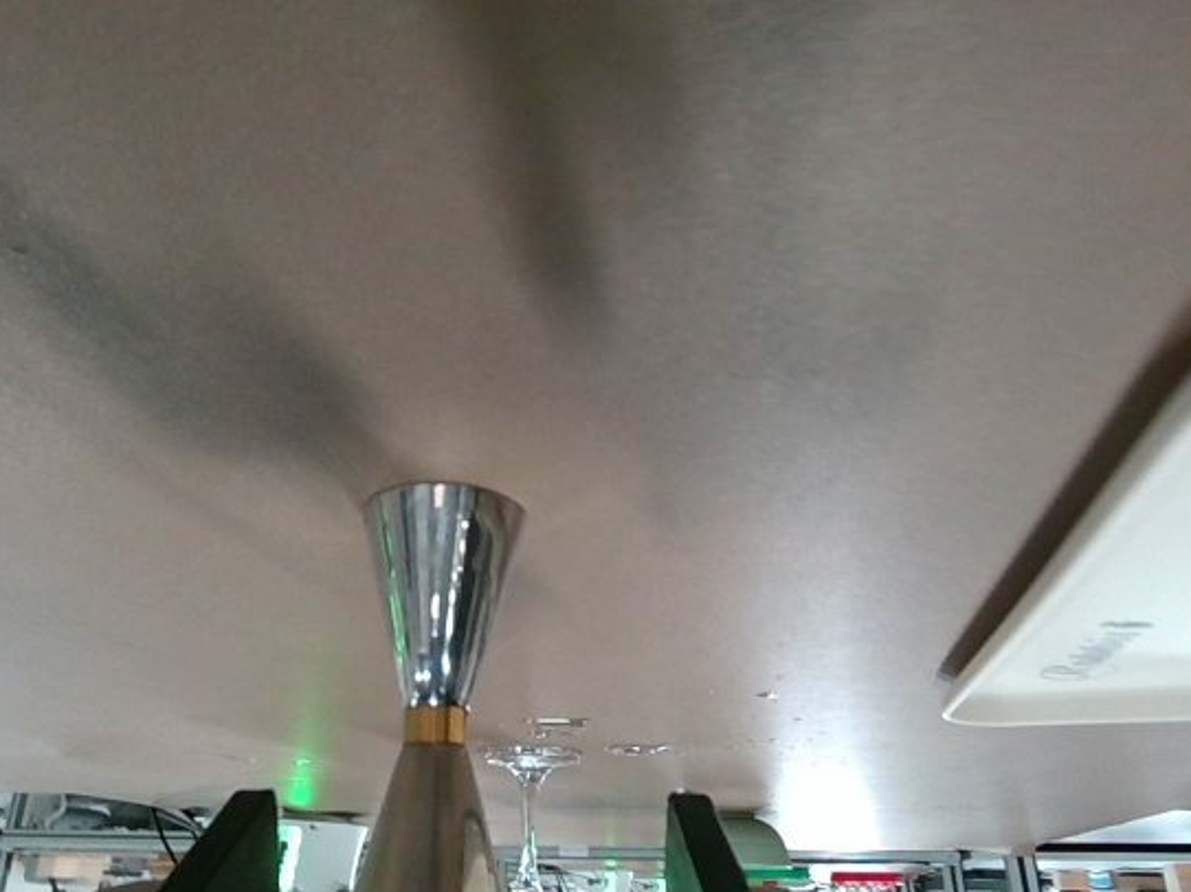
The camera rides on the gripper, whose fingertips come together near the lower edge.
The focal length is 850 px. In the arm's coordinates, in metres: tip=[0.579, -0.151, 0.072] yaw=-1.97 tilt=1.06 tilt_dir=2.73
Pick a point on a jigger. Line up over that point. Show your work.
Jigger: pixel (440, 726)
Going straight down, the gripper lands at: (470, 844)
Gap right in the image ≈ -0.008 m
Gap up in the image ≈ -0.013 m (measured parallel to the ground, though from here the point appears above the landing spot)
Image right, in the arm's axes = (cos(yaw), sin(yaw)) = (cos(-1.97), sin(-1.97)) = (-0.389, -0.921)
Image up, in the arm's axes = (-sin(yaw), cos(yaw)) = (0.921, -0.389)
Move = gap right × image right + gap up × image up = -0.008 × (-0.389, -0.921) + (-0.013) × (0.921, -0.389) = (-0.009, 0.012) m
Target = tip + move = (0.579, -0.151) + (-0.009, 0.012) = (0.570, -0.139) m
Distance to move = √((-0.009)² + 0.012²) = 0.015 m
Already lined up (within 0.02 m)? 0.015 < 0.02, so yes
